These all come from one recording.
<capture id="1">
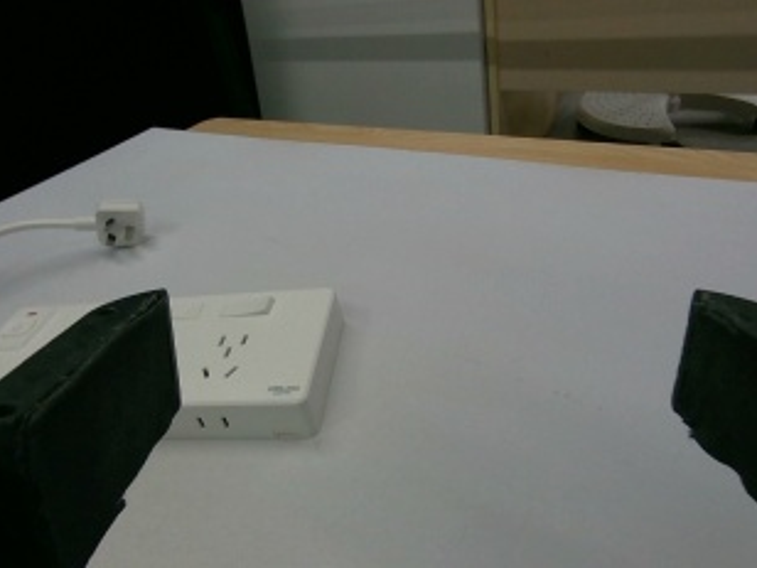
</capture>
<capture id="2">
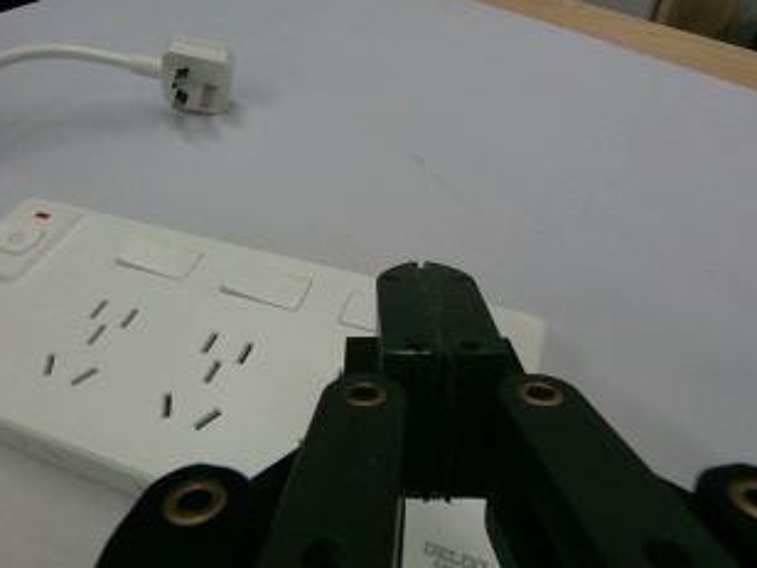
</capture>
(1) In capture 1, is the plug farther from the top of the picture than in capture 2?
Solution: yes
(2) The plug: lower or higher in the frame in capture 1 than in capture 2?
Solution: lower
